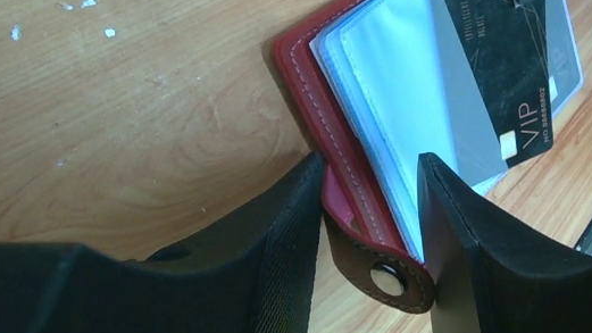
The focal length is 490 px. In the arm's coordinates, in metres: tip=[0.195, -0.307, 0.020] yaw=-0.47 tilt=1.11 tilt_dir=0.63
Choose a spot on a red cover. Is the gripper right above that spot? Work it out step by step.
Red cover: pixel (334, 130)
Going straight down, the gripper lands at: (357, 160)
Offset right in the picture ≈ -0.008 m
Offset up in the picture ≈ 0.009 m
Picture right, in the arm's axes = (cos(yaw), sin(yaw)) = (cos(-0.47), sin(-0.47)) = (0.892, -0.453)
Picture up, in the arm's axes = (-sin(yaw), cos(yaw)) = (0.453, 0.892)
Move = offset right × picture right + offset up × picture up = -0.008 × (0.892, -0.453) + 0.009 × (0.453, 0.892) = (-0.003, 0.012) m
Goal = tip + move = (0.195, -0.307) + (-0.003, 0.012) = (0.192, -0.295) m
Distance to move = √((-0.003)² + 0.012²) = 0.012 m
Lined up (within 0.02 m)? 0.012 < 0.02, so yes
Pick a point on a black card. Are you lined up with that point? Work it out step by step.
Black card: pixel (501, 67)
Going straight down, the gripper lands at: (357, 160)
Offset right in the picture ≈ 0.066 m
Offset up in the picture ≈ 0.035 m
Picture right, in the arm's axes = (cos(yaw), sin(yaw)) = (cos(-0.47), sin(-0.47)) = (0.892, -0.453)
Picture up, in the arm's axes = (-sin(yaw), cos(yaw)) = (0.453, 0.892)
Move = offset right × picture right + offset up × picture up = 0.066 × (0.892, -0.453) + 0.035 × (0.453, 0.892) = (0.075, 0.001) m
Goal = tip + move = (0.195, -0.307) + (0.075, 0.001) = (0.270, -0.306) m
Distance to move = √(0.075² + 0.001²) = 0.075 m
Lined up (within 0.02 m)? 0.075 ≥ 0.02, so no
